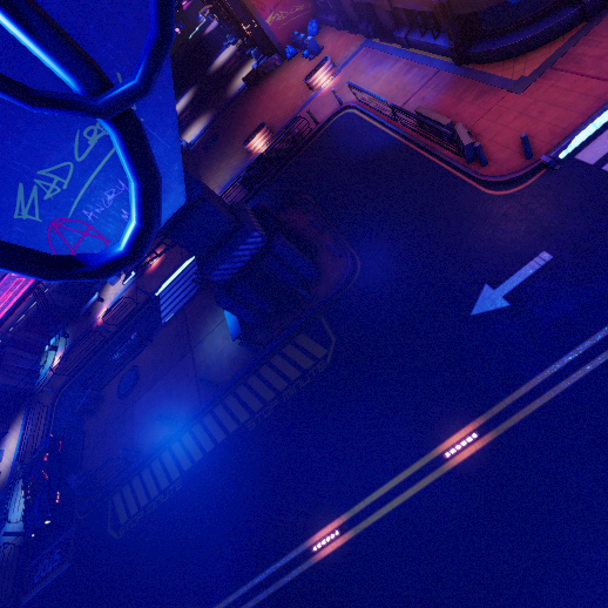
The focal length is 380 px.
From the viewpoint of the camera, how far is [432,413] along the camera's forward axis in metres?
11.2

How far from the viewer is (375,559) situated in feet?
34.1

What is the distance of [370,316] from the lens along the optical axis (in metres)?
14.4

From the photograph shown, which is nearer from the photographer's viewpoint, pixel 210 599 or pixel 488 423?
pixel 488 423

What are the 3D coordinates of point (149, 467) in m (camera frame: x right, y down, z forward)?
(-7.45, 7.97, 18.58)

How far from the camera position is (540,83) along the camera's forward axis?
14.2m

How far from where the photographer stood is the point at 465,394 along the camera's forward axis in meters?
10.9

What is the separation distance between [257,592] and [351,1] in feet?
100

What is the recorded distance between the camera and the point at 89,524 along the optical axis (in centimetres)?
1948

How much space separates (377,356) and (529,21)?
14929 mm

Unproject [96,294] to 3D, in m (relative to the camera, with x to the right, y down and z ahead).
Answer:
(-17.20, -0.81, 32.27)

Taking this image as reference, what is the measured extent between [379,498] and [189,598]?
8.37 metres

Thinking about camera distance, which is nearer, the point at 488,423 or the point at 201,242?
the point at 488,423

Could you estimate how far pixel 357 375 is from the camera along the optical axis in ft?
44.5

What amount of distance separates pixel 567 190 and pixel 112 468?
78.2 ft

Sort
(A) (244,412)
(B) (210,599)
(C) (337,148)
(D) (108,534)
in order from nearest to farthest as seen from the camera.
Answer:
1. (B) (210,599)
2. (A) (244,412)
3. (D) (108,534)
4. (C) (337,148)

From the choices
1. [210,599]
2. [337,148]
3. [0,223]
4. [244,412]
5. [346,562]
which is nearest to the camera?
[0,223]

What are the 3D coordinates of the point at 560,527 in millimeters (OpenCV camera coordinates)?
(5855, 5098, 8240)

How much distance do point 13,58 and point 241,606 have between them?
1584cm

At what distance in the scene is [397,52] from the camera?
21951mm

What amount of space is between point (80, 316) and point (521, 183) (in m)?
35.4

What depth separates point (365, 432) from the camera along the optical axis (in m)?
12.3

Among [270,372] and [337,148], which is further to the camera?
[337,148]
